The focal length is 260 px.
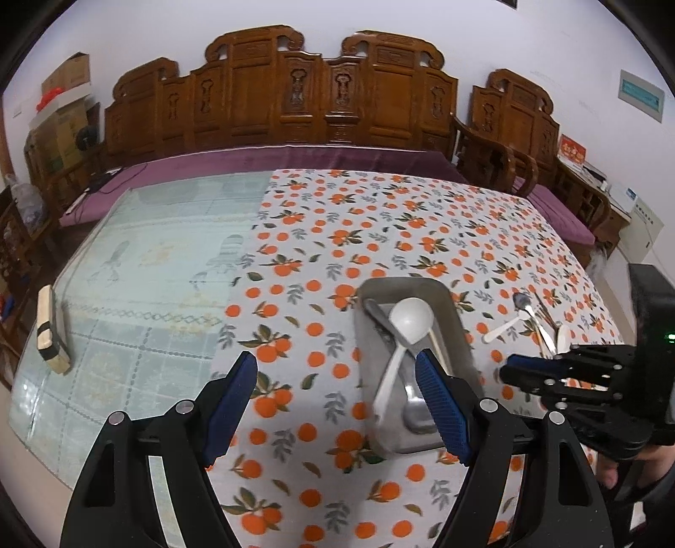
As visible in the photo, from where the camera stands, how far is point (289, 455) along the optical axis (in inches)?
8.77

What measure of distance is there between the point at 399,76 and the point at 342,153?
54.5cm

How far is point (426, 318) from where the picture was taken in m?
0.315

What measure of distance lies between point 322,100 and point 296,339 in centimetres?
119.8

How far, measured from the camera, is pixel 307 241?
444 mm

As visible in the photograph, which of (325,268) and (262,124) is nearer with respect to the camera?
(325,268)

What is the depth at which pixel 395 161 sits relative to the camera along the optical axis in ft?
3.353

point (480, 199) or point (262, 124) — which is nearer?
point (480, 199)

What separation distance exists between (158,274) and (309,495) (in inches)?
16.26

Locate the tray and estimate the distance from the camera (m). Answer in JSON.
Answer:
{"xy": [452, 312], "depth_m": 0.301}

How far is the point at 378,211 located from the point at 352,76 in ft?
3.162

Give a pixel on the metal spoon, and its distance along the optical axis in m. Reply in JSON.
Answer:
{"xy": [415, 411], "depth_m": 0.250}

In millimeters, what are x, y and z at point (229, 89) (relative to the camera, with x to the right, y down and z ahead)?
(-542, -996, 947)

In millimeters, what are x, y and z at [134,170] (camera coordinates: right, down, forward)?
(-1129, -653, 1009)

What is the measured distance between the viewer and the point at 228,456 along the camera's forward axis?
8.39 inches

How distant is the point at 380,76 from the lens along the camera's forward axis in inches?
37.17

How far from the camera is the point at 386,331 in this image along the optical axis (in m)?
0.328

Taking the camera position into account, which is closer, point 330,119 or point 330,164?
point 330,164

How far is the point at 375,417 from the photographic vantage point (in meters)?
0.241
